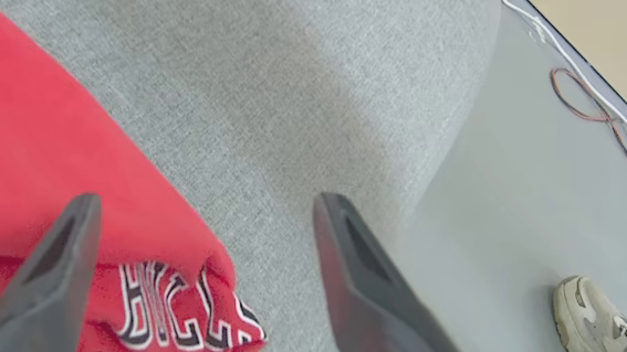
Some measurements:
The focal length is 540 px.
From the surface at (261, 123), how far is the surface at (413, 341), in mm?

Roughly 171 millimetres.

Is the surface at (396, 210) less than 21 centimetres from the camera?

Nope.

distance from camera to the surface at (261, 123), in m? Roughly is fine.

Roughly 0.24 metres.

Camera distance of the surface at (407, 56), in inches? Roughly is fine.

Roughly 13 inches.

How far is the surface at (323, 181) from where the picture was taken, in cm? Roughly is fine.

Roughly 25 centimetres.

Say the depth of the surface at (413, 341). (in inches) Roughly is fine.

Roughly 3 inches.

